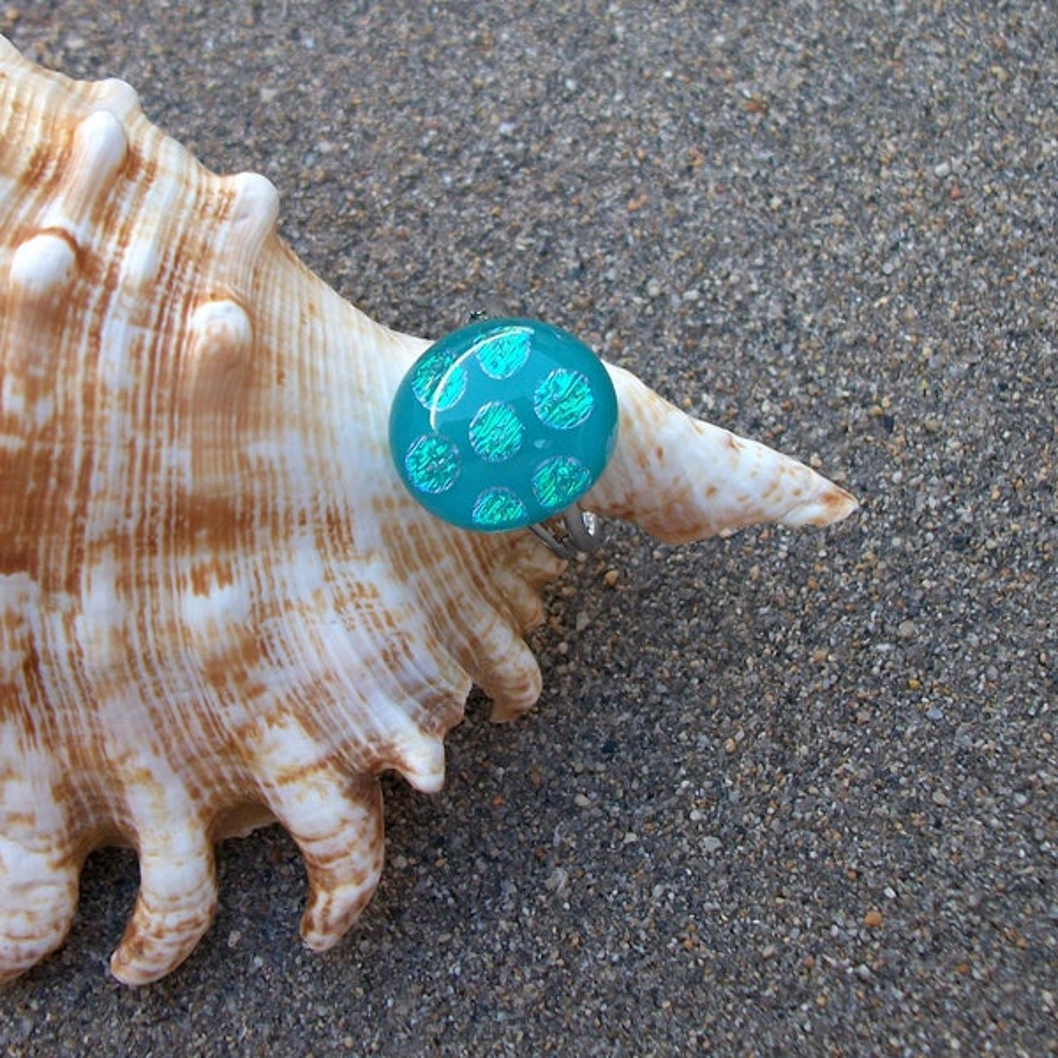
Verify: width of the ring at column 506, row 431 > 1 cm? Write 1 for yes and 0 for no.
1
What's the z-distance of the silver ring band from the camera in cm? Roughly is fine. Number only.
19
